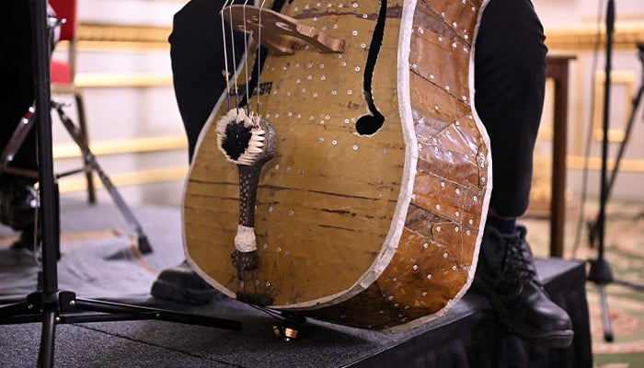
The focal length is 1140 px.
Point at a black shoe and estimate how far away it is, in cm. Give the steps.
Position in the image: (519, 291)
Opposite edges: (484, 233), (556, 347)
Apparent size = √((556 − 484)² + (347 − 233)²) = 135 px
Real size ≈ 24.0 cm
Distance = focal length × real size ÷ apparent size = 1140 × 24.0 ÷ 135 = 202.7 cm
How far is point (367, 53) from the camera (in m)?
1.789
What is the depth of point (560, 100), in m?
2.901
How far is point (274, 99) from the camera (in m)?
1.858
